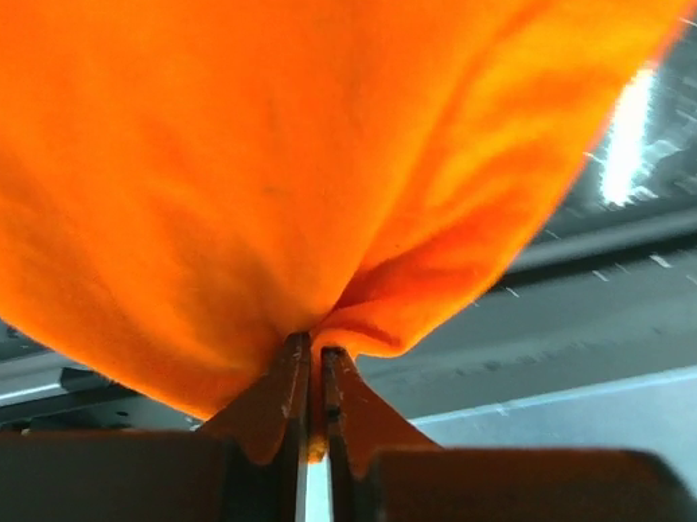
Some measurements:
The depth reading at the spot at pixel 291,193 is 15 centimetres.
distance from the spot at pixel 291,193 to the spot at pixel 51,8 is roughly 7 centimetres
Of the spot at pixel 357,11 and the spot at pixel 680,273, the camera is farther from the spot at pixel 680,273.
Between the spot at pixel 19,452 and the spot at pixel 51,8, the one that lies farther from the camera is the spot at pixel 51,8.
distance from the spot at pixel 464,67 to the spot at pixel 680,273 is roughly 16 centimetres
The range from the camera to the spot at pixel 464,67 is 14 centimetres.
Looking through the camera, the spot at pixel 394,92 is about 14 centimetres away.
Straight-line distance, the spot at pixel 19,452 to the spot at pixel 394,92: 12 centimetres.
